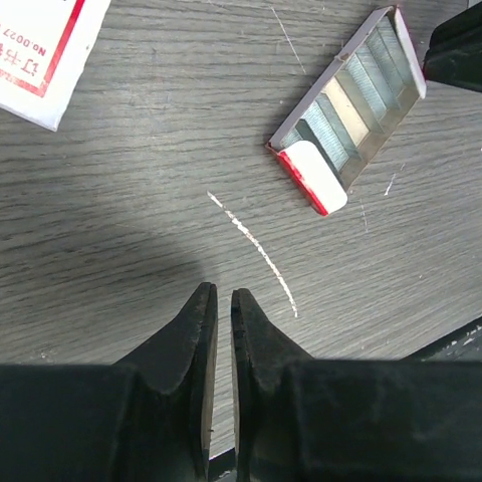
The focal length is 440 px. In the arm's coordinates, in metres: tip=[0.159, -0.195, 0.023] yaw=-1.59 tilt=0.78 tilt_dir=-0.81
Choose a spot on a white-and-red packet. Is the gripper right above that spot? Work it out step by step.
White-and-red packet: at (4, 47)
Spot straight below the gripper: (201, 282)
Error right in the picture ~ -0.056 m
Error up in the picture ~ 0.076 m
Picture right, in the arm's axes = (cos(yaw), sin(yaw)) = (cos(-1.59), sin(-1.59)) = (-0.019, -1.000)
Picture up, in the arm's axes = (-sin(yaw), cos(yaw)) = (1.000, -0.019)
Move = error right * picture right + error up * picture up = -0.056 * (-0.019, -1.000) + 0.076 * (1.000, -0.019) = (0.077, 0.055) m
Target = tip + move = (0.159, -0.195) + (0.077, 0.055) = (0.236, -0.140) m
Distance to move = sqrt(0.077**2 + 0.055**2) = 0.095 m
Lined up (within 0.02 m)? 0.095 >= 0.02, so no
